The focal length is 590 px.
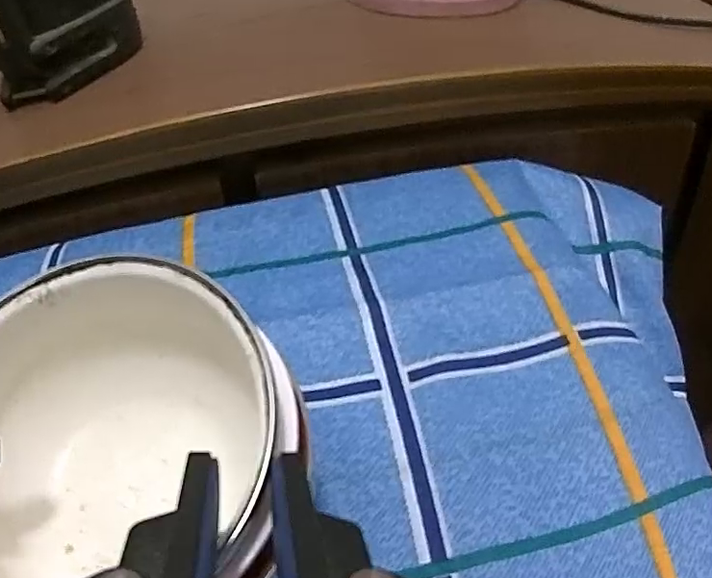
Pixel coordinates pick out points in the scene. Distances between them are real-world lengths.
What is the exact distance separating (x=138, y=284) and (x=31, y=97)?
0.934 ft

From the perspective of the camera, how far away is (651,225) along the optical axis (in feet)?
1.062

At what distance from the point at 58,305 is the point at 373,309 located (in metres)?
0.137

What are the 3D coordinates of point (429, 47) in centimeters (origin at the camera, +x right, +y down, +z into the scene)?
(5.2, -15.4, 35.5)

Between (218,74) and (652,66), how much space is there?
0.287m

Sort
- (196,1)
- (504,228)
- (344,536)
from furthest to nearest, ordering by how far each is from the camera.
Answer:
(196,1) → (504,228) → (344,536)

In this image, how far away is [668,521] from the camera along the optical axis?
181mm

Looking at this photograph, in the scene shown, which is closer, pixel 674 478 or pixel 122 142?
pixel 674 478

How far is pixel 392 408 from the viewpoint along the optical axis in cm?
22.4

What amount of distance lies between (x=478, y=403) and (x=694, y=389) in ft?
1.591

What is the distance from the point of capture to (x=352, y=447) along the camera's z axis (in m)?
0.212

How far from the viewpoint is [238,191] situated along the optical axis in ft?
1.147

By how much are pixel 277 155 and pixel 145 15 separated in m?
0.257

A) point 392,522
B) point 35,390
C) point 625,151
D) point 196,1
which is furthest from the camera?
point 196,1

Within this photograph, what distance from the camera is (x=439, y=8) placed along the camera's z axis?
39.0 centimetres

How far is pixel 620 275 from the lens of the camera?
30.4 cm

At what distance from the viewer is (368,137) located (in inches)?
13.52

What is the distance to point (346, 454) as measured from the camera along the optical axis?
211 mm

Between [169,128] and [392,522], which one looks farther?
[169,128]

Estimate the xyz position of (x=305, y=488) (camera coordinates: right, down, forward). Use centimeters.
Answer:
(-0.9, 3.8, 10.7)

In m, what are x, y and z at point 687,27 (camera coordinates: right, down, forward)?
(0.287, -0.215, 0.400)

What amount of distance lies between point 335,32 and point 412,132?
0.340 ft
